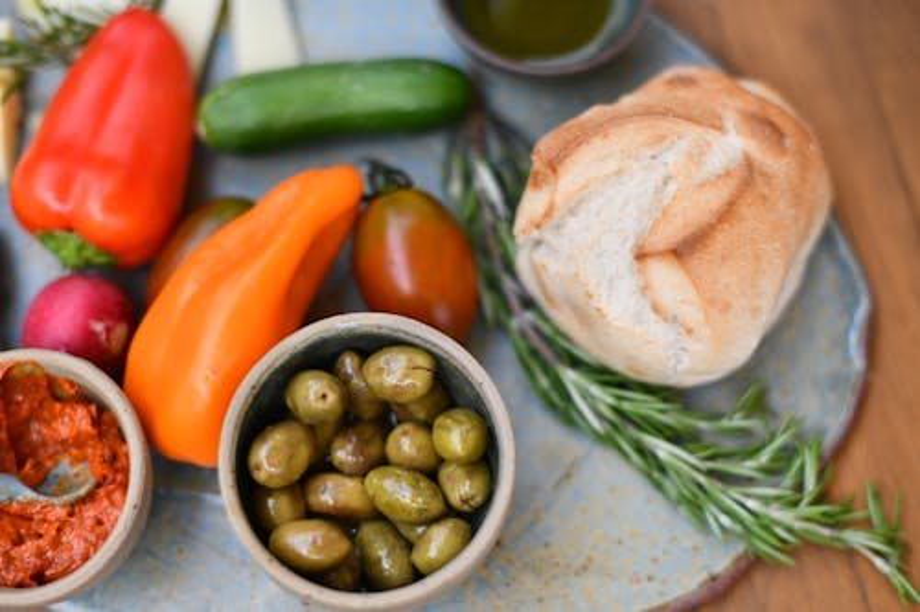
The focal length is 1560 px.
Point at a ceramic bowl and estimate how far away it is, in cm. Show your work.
Location: (273, 408)
Endpoints: (254, 368), (494, 544)
Apparent span = √((494 − 254)² + (544 − 368)²) = 298 px
Actual span ≈ 8.6 cm
Distance from the camera = focal length × actual span / apparent span = 1560 × 8.6 / 298 = 45.0 cm
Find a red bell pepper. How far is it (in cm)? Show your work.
Location: (111, 147)
Endpoints: (74, 267), (153, 13)
Apparent span = √((153 − 74)² + (267 − 13)²) = 266 px
Actual span ≈ 8.6 cm
Distance from the camera = focal length × actual span / apparent span = 1560 × 8.6 / 266 = 50.4 cm
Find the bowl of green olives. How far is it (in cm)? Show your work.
Location: (367, 464)
Endpoints: (326, 320), (411, 607)
Apparent span = √((411 − 326)² + (607 − 320)²) = 299 px
Actual span ≈ 8.6 cm
Distance from the camera = focal length × actual span / apparent span = 1560 × 8.6 / 299 = 44.9 cm
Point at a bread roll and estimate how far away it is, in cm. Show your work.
Location: (672, 225)
Endpoints: (569, 335), (782, 103)
Apparent span = √((782 − 569)² + (335 − 103)²) = 315 px
Actual span ≈ 9.6 cm
Distance from the camera = focal length × actual span / apparent span = 1560 × 9.6 / 315 = 47.5 cm
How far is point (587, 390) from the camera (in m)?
0.494
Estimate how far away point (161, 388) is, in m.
0.467
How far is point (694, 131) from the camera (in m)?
0.475
